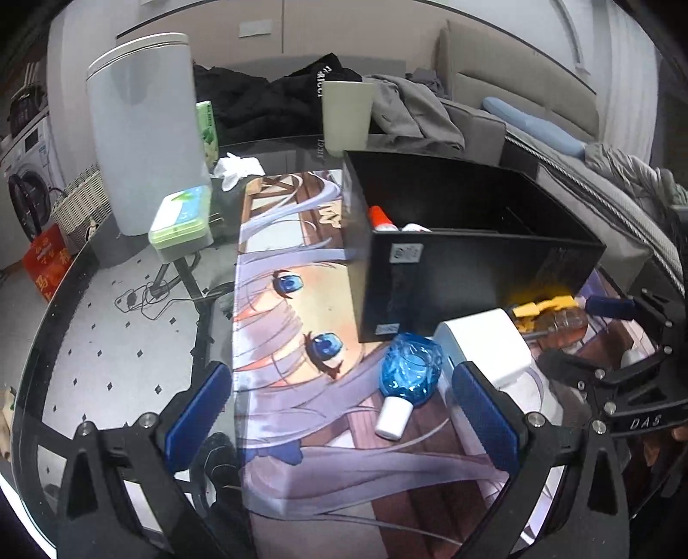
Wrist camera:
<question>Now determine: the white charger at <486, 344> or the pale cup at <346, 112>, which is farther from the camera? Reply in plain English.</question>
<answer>The farther one is the pale cup.</answer>
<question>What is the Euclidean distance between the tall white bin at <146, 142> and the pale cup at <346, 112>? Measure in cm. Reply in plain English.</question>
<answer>Around 28.0 cm.</answer>
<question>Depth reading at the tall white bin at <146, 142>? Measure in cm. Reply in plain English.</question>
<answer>It's roughly 18.2 cm from the lens.</answer>
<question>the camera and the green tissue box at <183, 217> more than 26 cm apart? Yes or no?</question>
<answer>no</answer>
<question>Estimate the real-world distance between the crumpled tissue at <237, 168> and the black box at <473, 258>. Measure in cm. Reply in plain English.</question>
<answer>Roughly 32.8 cm.</answer>
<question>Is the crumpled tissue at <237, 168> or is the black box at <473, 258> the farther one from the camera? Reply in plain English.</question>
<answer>The more distant is the crumpled tissue.</answer>
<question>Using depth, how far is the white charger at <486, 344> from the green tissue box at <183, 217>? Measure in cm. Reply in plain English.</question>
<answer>22.4 cm</answer>
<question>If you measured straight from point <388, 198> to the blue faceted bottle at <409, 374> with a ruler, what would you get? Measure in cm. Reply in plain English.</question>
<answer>Just about 14.6 cm.</answer>
